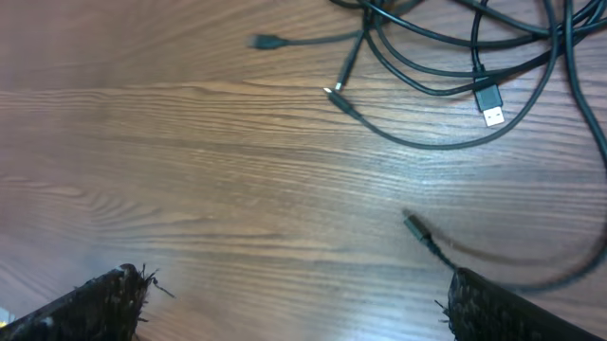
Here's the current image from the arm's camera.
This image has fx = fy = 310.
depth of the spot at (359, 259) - 0.286 m
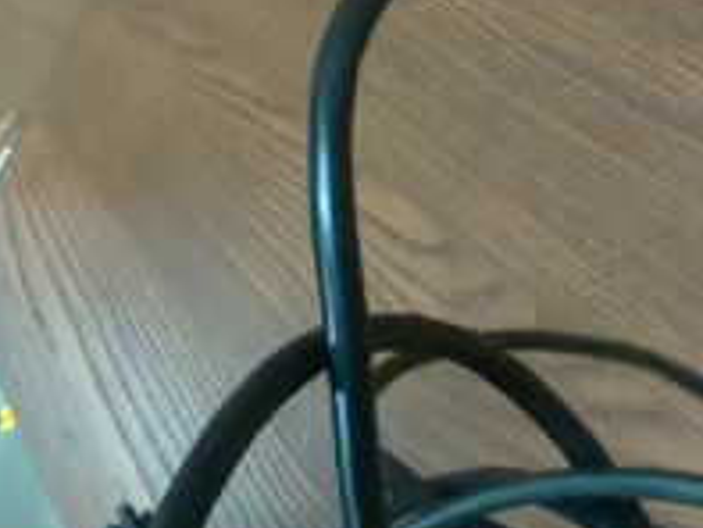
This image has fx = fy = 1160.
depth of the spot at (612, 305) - 0.454 m
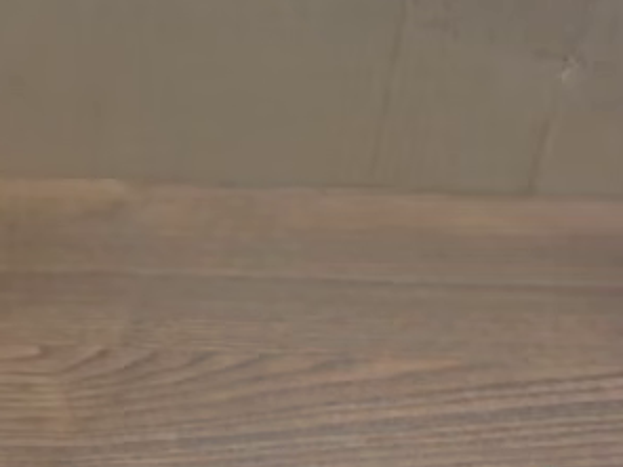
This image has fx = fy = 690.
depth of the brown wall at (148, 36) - 0.564 m
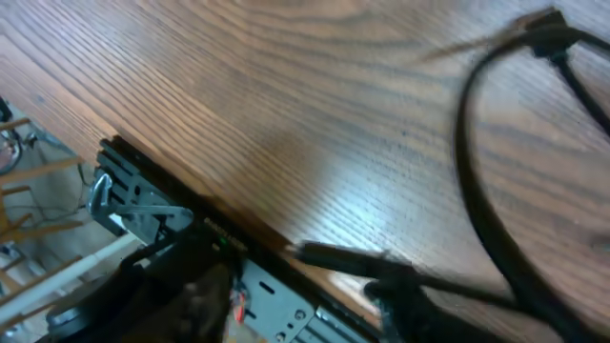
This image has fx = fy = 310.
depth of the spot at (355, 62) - 0.203 m
